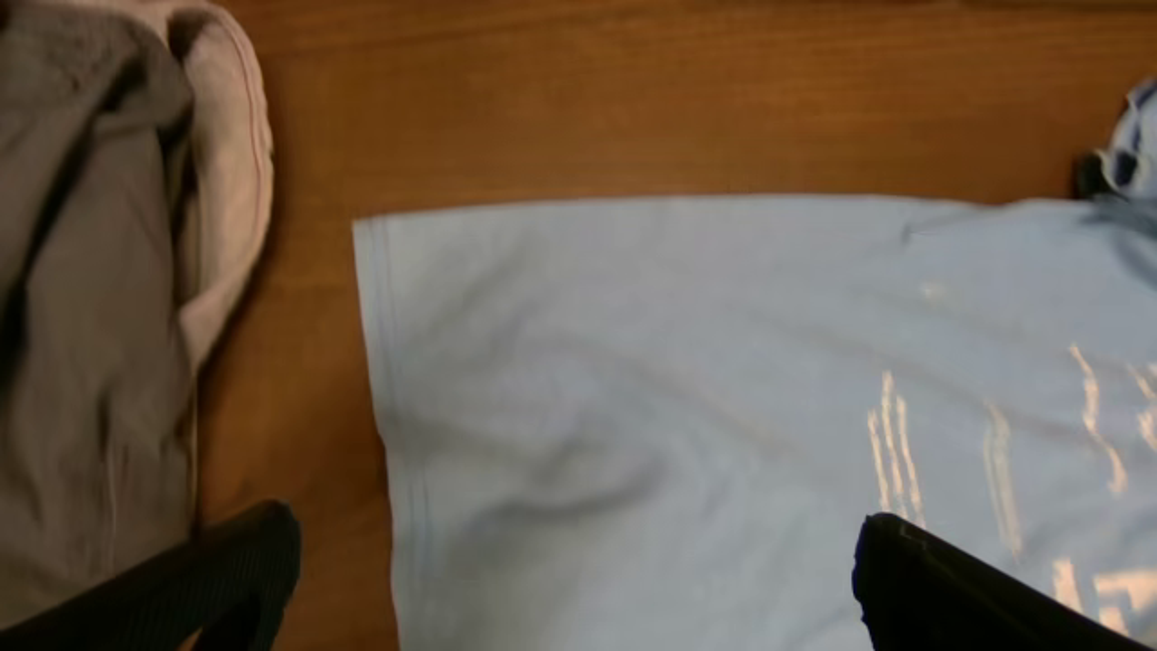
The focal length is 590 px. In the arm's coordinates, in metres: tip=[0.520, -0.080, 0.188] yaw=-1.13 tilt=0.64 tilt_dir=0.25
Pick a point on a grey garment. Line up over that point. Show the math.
Grey garment: pixel (94, 91)
Where the gripper would land: (523, 463)
Gap right in the image ≈ -0.146 m
Gap up in the image ≈ 0.123 m
Image right, in the arm's axes = (cos(yaw), sin(yaw)) = (cos(-1.13), sin(-1.13)) = (0.427, -0.904)
Image up, in the arm's axes = (-sin(yaw), cos(yaw)) = (0.904, 0.427)
Move = gap right · image right + gap up · image up = -0.146 · (0.427, -0.904) + 0.123 · (0.904, 0.427) = (0.049, 0.185) m
Goal = tip + move = (0.520, -0.080) + (0.049, 0.185) = (0.569, 0.105) m
Length of the move = √(0.049² + 0.185²) = 0.191 m
Lined up to begin with (within 0.02 m)? 0.191 ≥ 0.02, so no
